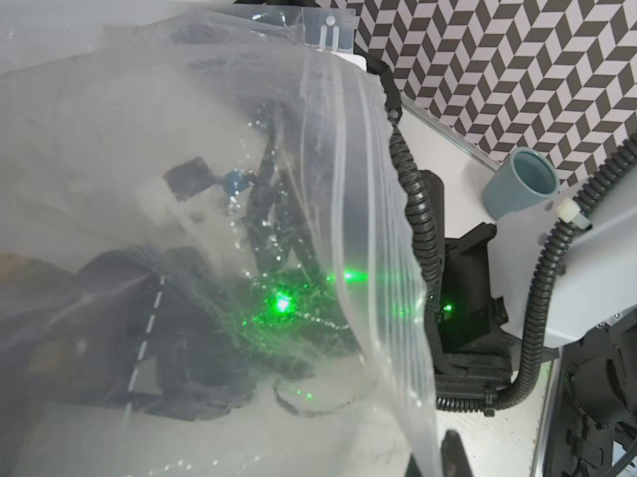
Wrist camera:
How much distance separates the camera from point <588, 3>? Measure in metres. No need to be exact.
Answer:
0.36 m
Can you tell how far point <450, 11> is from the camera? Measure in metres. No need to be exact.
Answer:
0.46 m
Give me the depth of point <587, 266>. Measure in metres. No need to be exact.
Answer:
0.13 m
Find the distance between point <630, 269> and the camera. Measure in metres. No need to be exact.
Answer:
0.12 m
